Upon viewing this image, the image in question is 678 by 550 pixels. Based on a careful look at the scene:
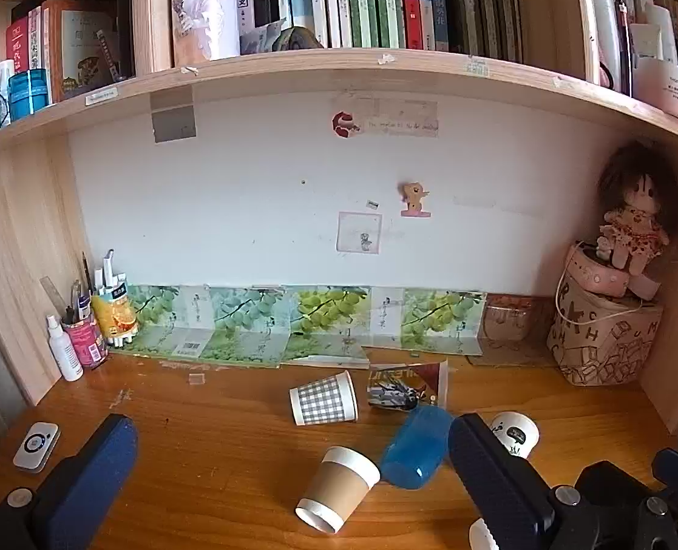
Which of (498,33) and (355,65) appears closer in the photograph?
(355,65)

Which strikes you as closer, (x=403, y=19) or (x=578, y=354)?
(x=403, y=19)

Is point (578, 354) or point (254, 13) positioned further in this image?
point (578, 354)

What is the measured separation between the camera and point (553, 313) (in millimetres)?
655

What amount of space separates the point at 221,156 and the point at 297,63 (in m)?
0.363

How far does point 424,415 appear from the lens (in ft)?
1.436

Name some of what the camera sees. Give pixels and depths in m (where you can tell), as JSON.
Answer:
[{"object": "brown-sleeved paper cup", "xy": [337, 488], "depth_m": 0.340}, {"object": "doll", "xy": [638, 230]}, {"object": "blue plastic cup", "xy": [416, 447], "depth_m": 0.394}, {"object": "checked paper cup", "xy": [323, 399], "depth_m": 0.470}, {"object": "plain white cup", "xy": [486, 541]}, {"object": "white remote", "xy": [37, 446], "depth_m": 0.373}]

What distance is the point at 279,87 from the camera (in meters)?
0.426

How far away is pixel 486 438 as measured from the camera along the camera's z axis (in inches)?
3.55

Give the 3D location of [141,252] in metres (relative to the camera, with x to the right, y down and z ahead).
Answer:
(-0.381, -0.050, 0.654)

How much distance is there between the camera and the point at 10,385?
1.478 feet

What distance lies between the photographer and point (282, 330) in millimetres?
706

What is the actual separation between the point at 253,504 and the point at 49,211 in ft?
1.980

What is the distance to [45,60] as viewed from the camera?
352mm

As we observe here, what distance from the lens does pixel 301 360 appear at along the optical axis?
628mm

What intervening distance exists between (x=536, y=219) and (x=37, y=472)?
89.3 centimetres

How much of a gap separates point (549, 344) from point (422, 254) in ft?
1.068

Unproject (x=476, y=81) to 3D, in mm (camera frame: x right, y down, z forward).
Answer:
(128, -175, 289)
